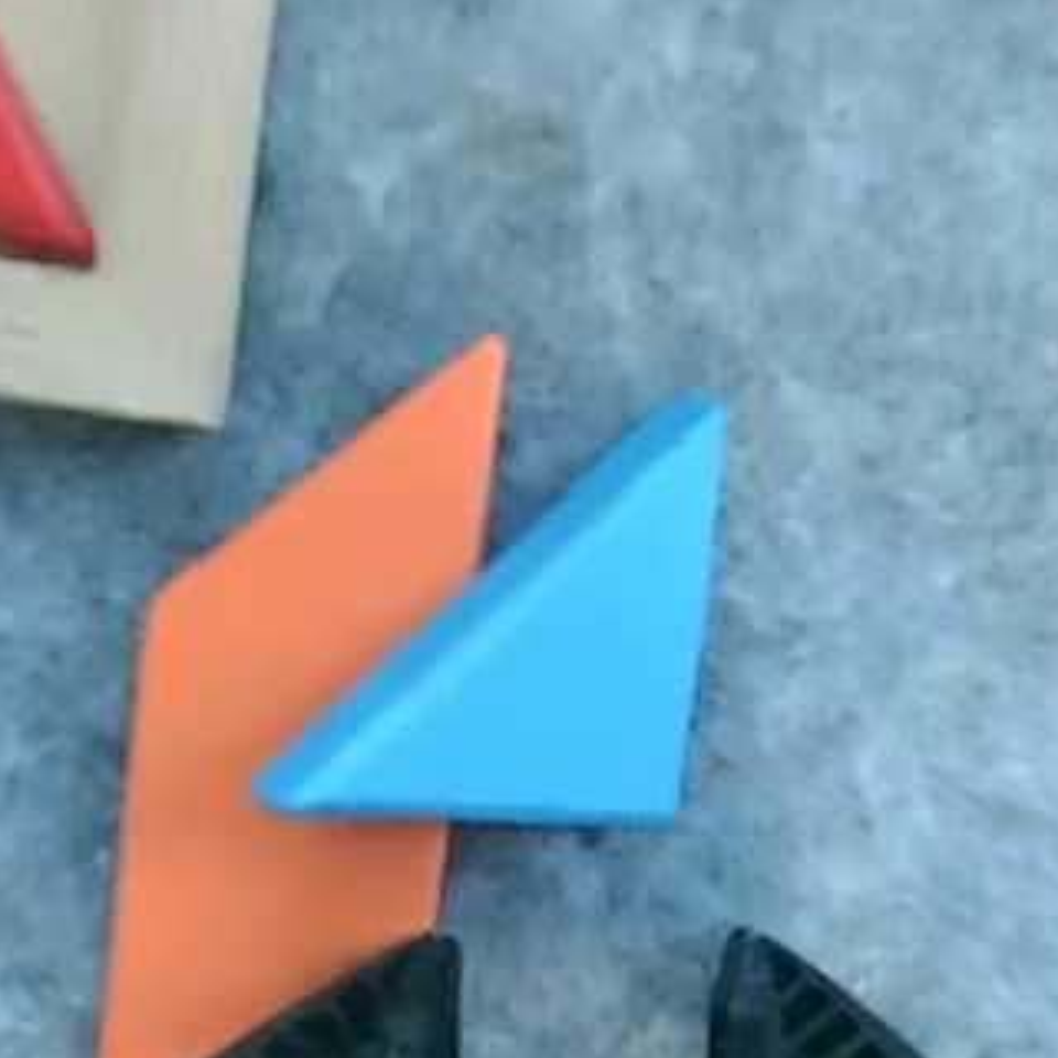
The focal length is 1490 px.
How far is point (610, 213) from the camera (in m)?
0.120
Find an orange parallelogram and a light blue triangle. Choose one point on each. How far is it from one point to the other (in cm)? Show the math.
Orange parallelogram: at (302, 619), depth ≈ 11.5 cm
Light blue triangle: at (533, 689), depth ≈ 10.9 cm
Gap in the image plane ≈ 1.9 cm
Depth gap = 11.5 − 10.9 = 0.6 cm
Straight-line distance = √(gap in the image plane² + depth gap²) = √(1.9² + 0.6²) = 2.0 cm
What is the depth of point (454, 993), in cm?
12.0
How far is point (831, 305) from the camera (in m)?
0.122
